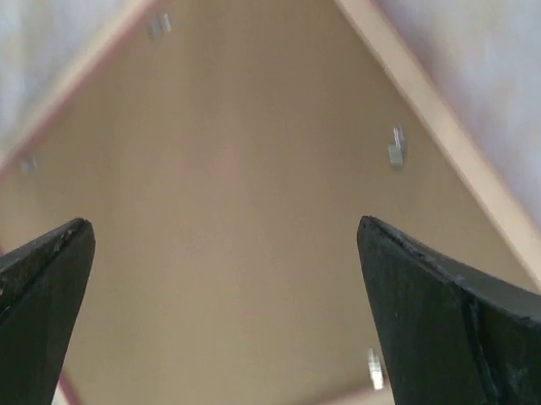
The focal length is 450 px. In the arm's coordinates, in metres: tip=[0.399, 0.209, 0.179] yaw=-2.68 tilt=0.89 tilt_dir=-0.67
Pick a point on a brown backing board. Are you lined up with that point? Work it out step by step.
Brown backing board: at (213, 149)
Where the gripper would land if lowered vertically: (342, 177)
Offset right in the picture: about -0.098 m
Offset up in the picture: about 0.015 m
Picture right, in the arm's axes = (cos(yaw), sin(yaw)) = (cos(-2.68), sin(-2.68)) = (-0.895, -0.445)
Picture up, in the arm's axes = (-sin(yaw), cos(yaw)) = (0.445, -0.895)
Move = offset right * picture right + offset up * picture up = -0.098 * (-0.895, -0.445) + 0.015 * (0.445, -0.895) = (0.094, 0.030) m
Goal = tip + move = (0.399, 0.209) + (0.094, 0.030) = (0.493, 0.239) m
Distance to move = sqrt(0.094^2 + 0.030^2) = 0.099 m
Lined up (within 0.02 m)? 0.099 >= 0.02, so no
